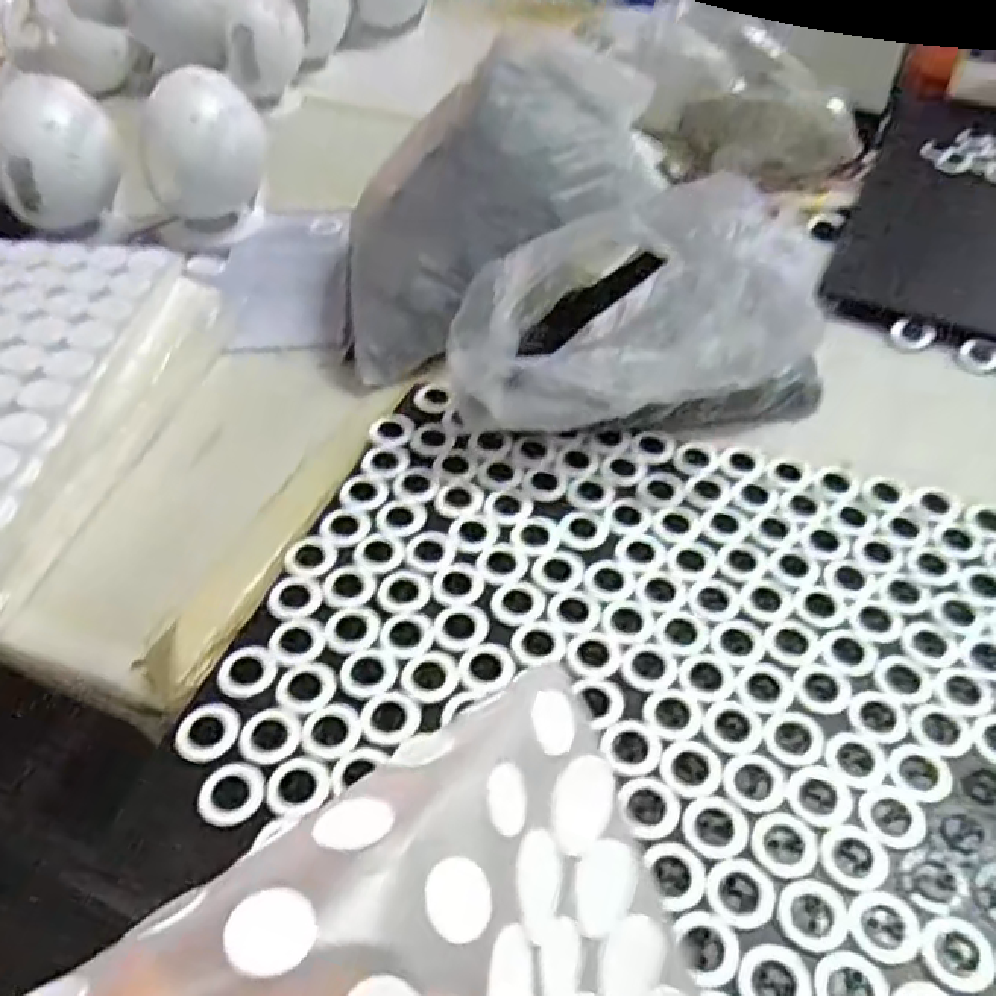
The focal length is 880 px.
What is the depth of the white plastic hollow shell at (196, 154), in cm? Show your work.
Endpoints: (196, 65), (196, 224)
Physical size: about 13.4 cm
Size in the image = 224 - 65 = 159 px
Distance = focal length * physical size / size in the image = 880 * 13.4 / 159 = 74.2 cm
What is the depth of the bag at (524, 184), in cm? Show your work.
Endpoints: (349, 311), (652, 85)
Physical size: about 26.9 cm
Size in the image = sqrt((652 - 349)^2 + (311 - 85)^2) = 378 px
Distance = focal length * physical size / size in the image = 880 * 26.9 / 378 = 62.6 cm
